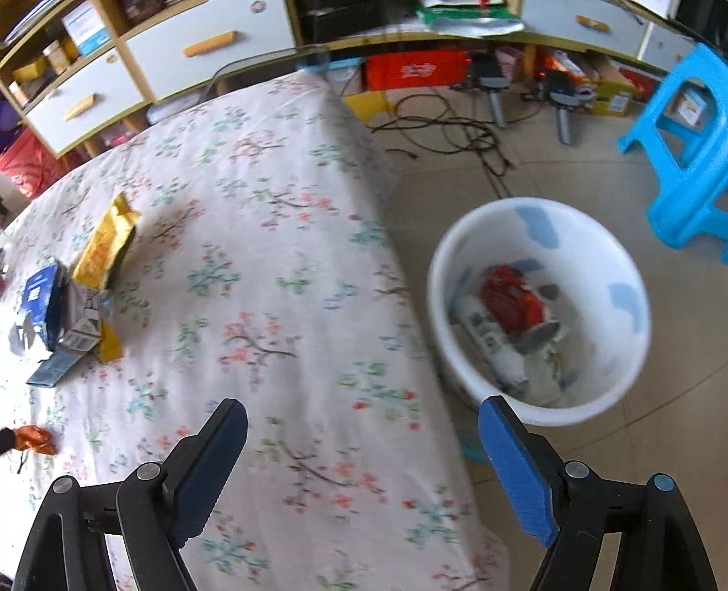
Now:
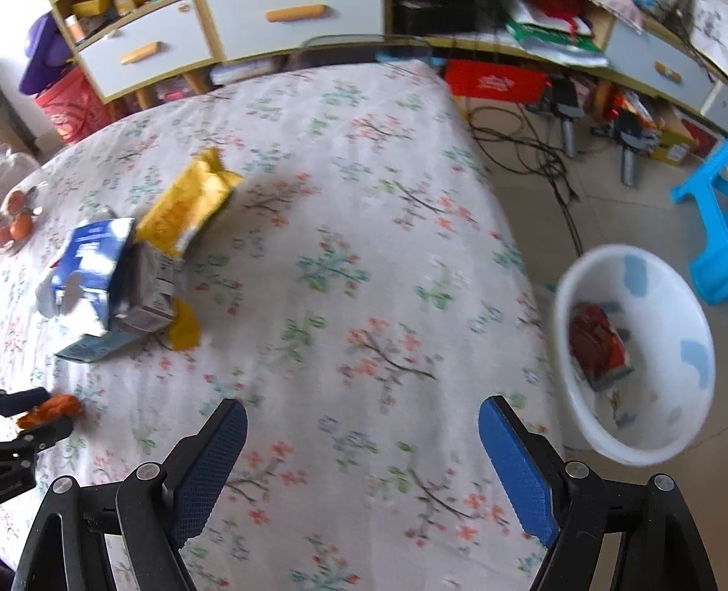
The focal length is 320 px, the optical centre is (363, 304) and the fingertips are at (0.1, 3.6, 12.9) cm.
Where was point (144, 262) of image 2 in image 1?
[72, 297]
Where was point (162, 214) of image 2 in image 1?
[90, 256]
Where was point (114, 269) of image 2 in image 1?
[48, 305]
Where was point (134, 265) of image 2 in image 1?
[66, 300]
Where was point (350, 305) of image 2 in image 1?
[225, 304]
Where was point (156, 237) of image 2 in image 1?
[88, 275]
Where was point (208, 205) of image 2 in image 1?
[120, 242]
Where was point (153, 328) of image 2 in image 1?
[88, 348]
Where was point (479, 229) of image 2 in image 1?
[338, 215]
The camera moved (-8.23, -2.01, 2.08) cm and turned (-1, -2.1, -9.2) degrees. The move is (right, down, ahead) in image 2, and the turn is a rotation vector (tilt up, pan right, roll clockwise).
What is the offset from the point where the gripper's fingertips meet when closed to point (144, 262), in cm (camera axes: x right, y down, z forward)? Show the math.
Match in image 1: (72, 297)
Lens distortion: too large to triangulate
Depth ≈ 15.0 cm
Right of the camera ≈ -12.5 cm
Down from the camera ≈ -2.3 cm
Offset = (right, down, depth) - fingertips = (-12.5, -2.3, 15.0) - (0.1, 3.6, 12.9) = (-12.6, -5.9, 2.1) cm
Between the fingers? no
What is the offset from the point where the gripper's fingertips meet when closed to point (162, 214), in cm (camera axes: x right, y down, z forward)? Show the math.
Match in image 1: (90, 256)
Lens distortion: too large to triangulate
Depth ≈ 19.7 cm
Right of the camera ≈ -15.0 cm
Down from the camera ≈ -6.7 cm
Offset = (right, down, depth) - fingertips = (-15.0, -6.7, 19.7) - (0.1, 3.6, 12.9) = (-15.1, -10.3, 6.8) cm
Between the fingers? no
